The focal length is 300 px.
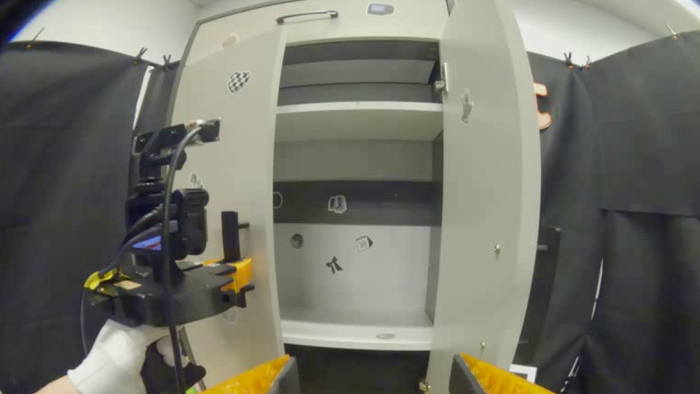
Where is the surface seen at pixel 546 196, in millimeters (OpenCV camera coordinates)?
(702, -33, 906)

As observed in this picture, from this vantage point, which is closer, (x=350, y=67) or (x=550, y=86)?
(x=350, y=67)

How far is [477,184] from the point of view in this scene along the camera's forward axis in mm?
255

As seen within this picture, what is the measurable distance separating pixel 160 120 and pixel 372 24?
88.6 centimetres

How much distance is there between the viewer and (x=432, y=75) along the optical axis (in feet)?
2.029

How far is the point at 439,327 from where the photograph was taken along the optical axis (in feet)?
1.290

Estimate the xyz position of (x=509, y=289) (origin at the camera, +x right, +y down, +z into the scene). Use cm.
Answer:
(10.2, 6.4, 16.0)

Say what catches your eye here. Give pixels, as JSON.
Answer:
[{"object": "handle", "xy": [308, 16]}]

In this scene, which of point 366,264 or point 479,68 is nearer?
point 479,68

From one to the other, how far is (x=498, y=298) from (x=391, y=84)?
2.281ft

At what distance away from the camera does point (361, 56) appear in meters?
0.555

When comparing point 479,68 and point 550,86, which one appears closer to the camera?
point 479,68

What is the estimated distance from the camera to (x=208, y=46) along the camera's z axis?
484 mm

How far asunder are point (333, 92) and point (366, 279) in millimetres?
583

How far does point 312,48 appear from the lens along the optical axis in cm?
50.9

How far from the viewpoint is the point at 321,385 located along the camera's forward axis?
2.091ft

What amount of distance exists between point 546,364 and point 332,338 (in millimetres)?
1049

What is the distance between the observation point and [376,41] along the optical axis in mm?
474
